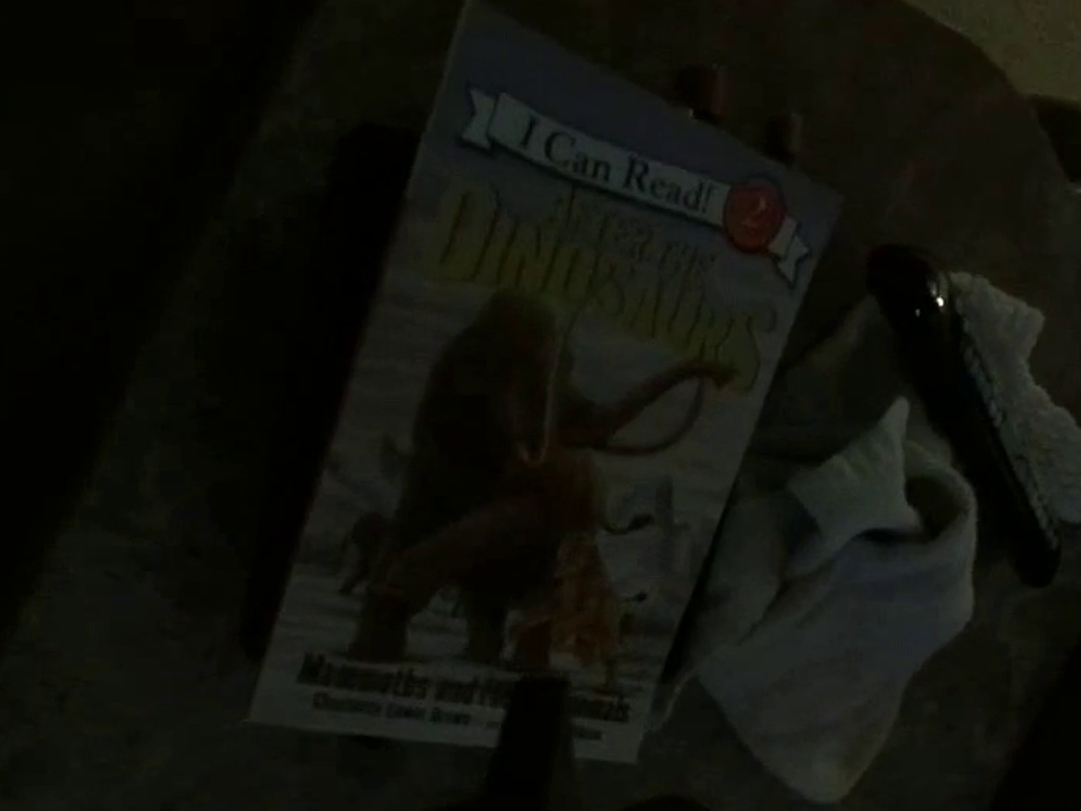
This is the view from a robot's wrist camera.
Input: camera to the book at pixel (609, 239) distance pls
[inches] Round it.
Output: The book at pixel (609, 239) appears at a camera distance of 15 inches.
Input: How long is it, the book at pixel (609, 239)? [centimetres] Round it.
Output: The object referred to as the book at pixel (609, 239) is roughly 22 centimetres long.
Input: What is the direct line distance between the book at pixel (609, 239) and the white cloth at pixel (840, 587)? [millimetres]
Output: Straight-line distance, the book at pixel (609, 239) to the white cloth at pixel (840, 587): 185 millimetres.
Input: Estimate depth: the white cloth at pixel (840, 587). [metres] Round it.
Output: The distance from the camera to the white cloth at pixel (840, 587) is 0.48 metres.
